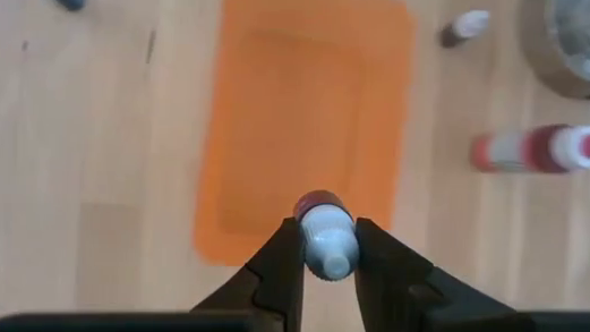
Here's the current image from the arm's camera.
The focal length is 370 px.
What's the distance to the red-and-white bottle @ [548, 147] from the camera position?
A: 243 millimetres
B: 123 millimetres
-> A
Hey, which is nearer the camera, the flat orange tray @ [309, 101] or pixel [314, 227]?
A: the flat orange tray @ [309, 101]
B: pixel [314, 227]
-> B
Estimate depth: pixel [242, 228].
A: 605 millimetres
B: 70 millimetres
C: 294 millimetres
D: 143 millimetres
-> C
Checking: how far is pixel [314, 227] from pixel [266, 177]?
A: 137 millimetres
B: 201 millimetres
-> B
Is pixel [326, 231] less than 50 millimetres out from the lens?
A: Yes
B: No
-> B
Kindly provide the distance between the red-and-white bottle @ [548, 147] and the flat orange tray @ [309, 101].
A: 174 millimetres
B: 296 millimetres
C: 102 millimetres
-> A
